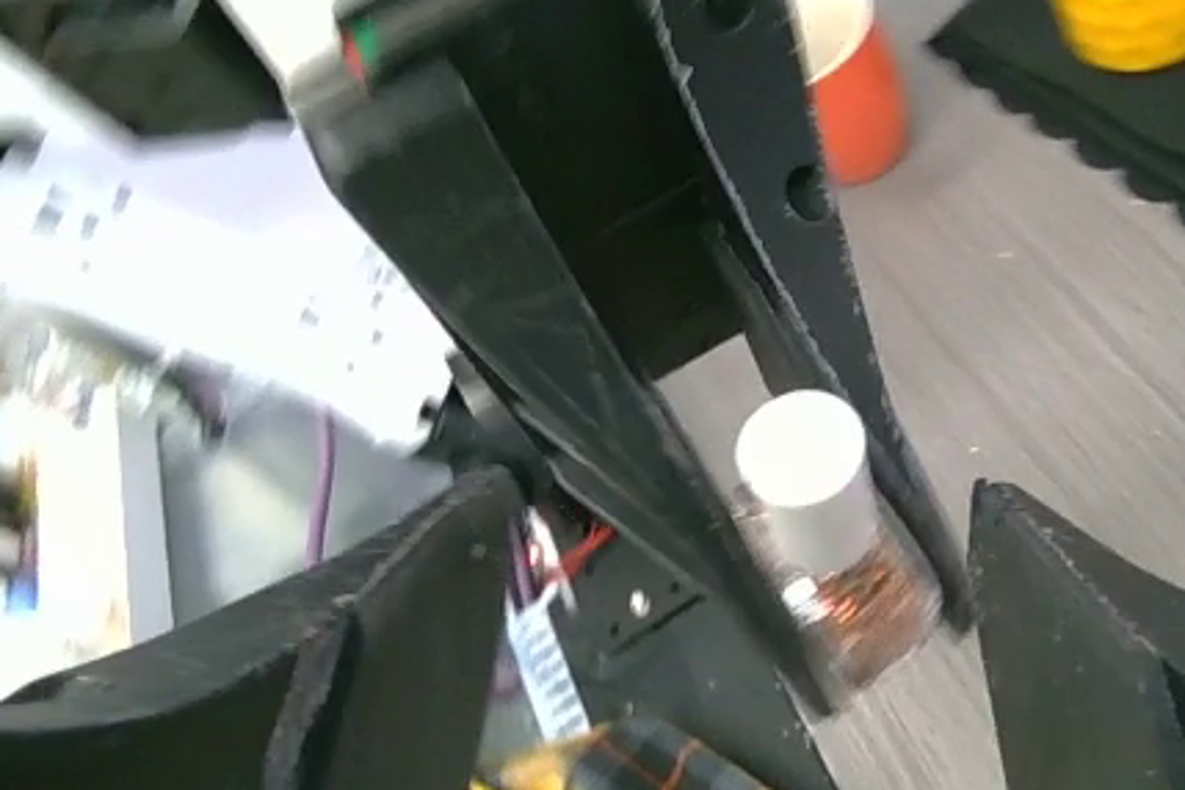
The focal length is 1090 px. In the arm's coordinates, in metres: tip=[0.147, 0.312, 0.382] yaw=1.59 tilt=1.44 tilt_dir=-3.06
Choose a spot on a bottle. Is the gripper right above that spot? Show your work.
Bottle: at (857, 586)
Where the gripper would land: (782, 544)
Error right in the image ≈ 0.008 m
Error up in the image ≈ -0.003 m
Image right, in the arm's axes = (cos(yaw), sin(yaw)) = (cos(1.59), sin(1.59)) = (-0.019, 1.000)
Image up, in the arm's axes = (-sin(yaw), cos(yaw)) = (-1.000, -0.019)
Move = error right × image right + error up × image up = 0.008 × (-0.019, 1.000) + (-0.003) × (-1.000, -0.019) = (0.003, 0.008) m
Goal = tip + move = (0.147, 0.312) + (0.003, 0.008) = (0.150, 0.320) m
Length of the move = √(0.003² + 0.008²) = 0.009 m
Lined up (within 0.02 m)? 0.009 < 0.02, so yes
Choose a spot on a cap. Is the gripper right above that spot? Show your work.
Cap: at (802, 440)
Where the gripper would land: (782, 544)
Error right in the image ≈ 0.014 m
Error up in the image ≈ 0.003 m
Image right, in the arm's axes = (cos(yaw), sin(yaw)) = (cos(1.59), sin(1.59)) = (-0.019, 1.000)
Image up, in the arm's axes = (-sin(yaw), cos(yaw)) = (-1.000, -0.019)
Move = error right × image right + error up × image up = 0.014 × (-0.019, 1.000) + 0.003 × (-1.000, -0.019) = (-0.003, 0.014) m
Goal = tip + move = (0.147, 0.312) + (-0.003, 0.014) = (0.144, 0.326) m
Length of the move = √((-0.003)² + 0.014²) = 0.014 m
Lined up (within 0.02 m)? 0.014 < 0.02, so yes
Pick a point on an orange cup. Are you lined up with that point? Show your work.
Orange cup: at (846, 56)
Where the gripper would land: (782, 544)
Error right in the image ≈ -0.063 m, ignoring height (the point only appears right of the landing spot because of the viewpoint)
Error up in the image ≈ 0.362 m
Image right, in the arm's axes = (cos(yaw), sin(yaw)) = (cos(1.59), sin(1.59)) = (-0.019, 1.000)
Image up, in the arm's axes = (-sin(yaw), cos(yaw)) = (-1.000, -0.019)
Move = error right × image right + error up × image up = -0.063 × (-0.019, 1.000) + 0.362 × (-1.000, -0.019) = (-0.361, -0.070) m
Goal = tip + move = (0.147, 0.312) + (-0.361, -0.070) = (-0.214, 0.242) m
Length of the move = √((-0.361)² + (-0.070)²) = 0.368 m
Lined up (within 0.02 m)? 0.368 ≥ 0.02, so no
